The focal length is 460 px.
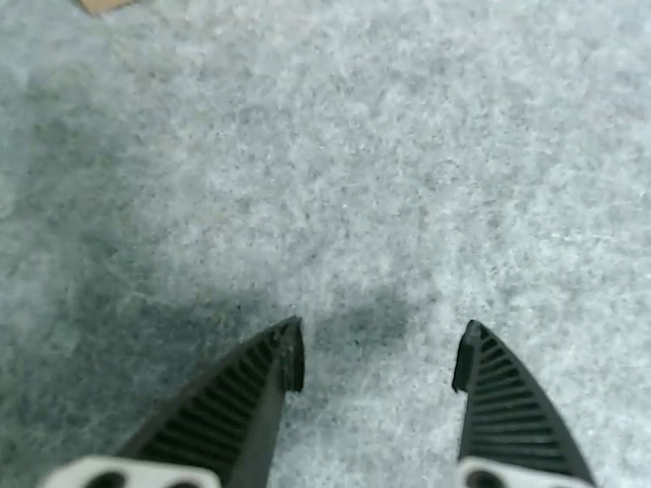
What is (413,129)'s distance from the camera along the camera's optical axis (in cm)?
16.1

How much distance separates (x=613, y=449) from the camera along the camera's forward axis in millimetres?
140

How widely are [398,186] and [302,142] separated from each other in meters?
0.036

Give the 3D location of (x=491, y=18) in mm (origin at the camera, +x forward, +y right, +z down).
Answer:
(172, 58, -84)

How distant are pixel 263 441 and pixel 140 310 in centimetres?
7.0

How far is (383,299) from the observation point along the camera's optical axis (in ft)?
0.484

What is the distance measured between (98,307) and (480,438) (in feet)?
0.383

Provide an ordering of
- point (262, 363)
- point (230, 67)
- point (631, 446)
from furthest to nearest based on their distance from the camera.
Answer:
point (230, 67)
point (631, 446)
point (262, 363)

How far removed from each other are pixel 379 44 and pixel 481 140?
0.051 metres

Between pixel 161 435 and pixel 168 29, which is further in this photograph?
pixel 168 29

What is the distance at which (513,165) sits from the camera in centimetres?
15.9

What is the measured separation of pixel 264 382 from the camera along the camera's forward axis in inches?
3.95

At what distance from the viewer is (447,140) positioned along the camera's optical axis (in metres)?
0.160

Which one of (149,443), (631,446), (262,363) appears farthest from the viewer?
(631,446)

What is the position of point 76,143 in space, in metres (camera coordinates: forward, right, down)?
(0.154, -0.087, -0.034)

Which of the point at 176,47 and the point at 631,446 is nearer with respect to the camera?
the point at 631,446

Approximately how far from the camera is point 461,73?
0.166 meters

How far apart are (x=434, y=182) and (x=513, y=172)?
2.8 cm

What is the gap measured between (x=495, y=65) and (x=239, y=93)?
0.305 feet

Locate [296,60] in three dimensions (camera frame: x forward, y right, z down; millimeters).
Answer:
(165, -14, -66)

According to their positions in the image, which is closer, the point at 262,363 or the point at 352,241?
the point at 262,363

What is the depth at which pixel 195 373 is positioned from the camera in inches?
5.52

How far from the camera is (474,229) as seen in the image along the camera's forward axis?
15.4 centimetres
